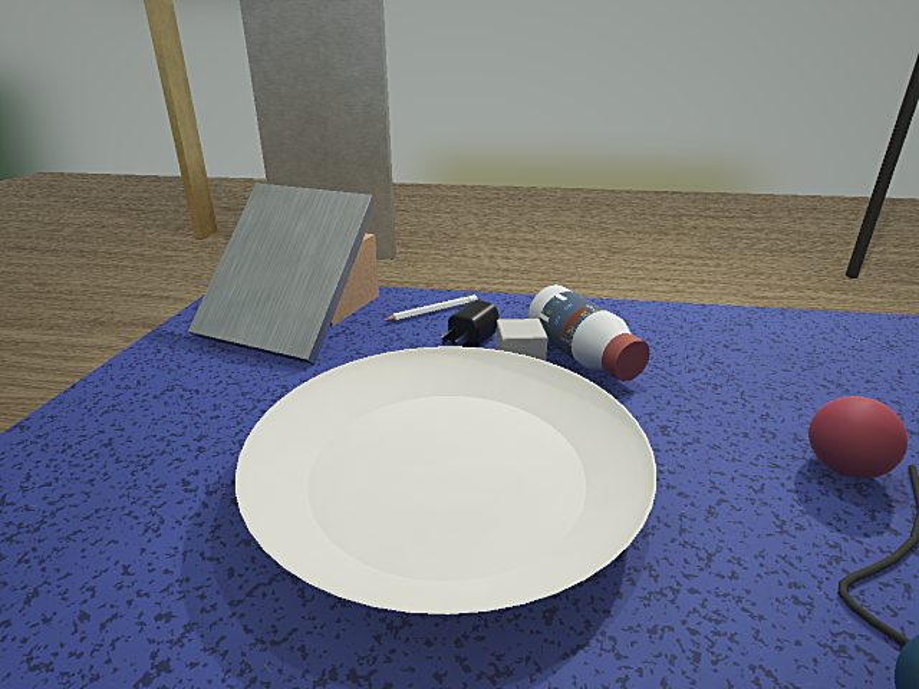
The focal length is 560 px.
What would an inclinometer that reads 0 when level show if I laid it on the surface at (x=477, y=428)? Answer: Approx. 0°.
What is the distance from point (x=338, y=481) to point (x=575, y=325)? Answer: Approx. 20 cm.
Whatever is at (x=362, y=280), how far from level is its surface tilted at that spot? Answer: Approx. 90°.
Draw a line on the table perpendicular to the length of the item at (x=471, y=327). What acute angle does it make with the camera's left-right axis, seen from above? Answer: Approx. 31°.
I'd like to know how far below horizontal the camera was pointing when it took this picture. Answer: Approx. 27°.
